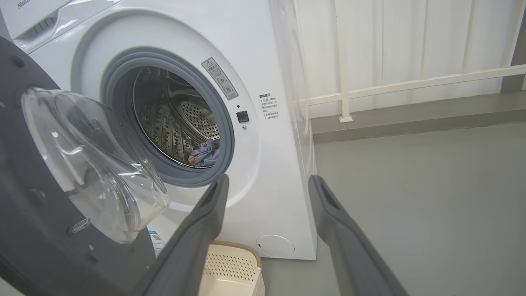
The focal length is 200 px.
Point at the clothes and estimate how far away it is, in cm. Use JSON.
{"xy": [205, 152], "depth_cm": 59.1}
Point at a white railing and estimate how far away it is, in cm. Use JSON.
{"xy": [411, 84], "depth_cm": 106.6}
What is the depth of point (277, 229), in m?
0.54
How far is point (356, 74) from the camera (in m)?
1.14
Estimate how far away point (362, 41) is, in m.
1.05
